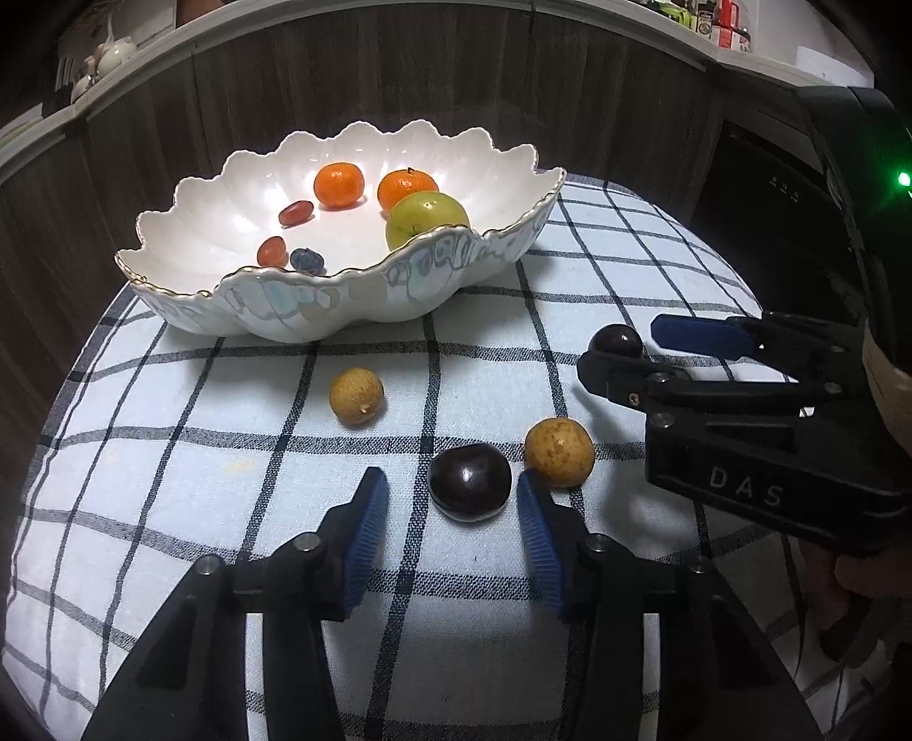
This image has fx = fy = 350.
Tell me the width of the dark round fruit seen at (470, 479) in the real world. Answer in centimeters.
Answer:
I'd estimate 2.7 cm.
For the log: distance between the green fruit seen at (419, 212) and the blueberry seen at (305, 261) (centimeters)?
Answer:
The distance is about 7.2 cm.
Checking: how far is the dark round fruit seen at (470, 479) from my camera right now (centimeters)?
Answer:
About 10.9 cm.
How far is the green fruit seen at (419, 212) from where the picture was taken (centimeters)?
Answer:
The camera is 16.8 cm from the green fruit seen at (419, 212).
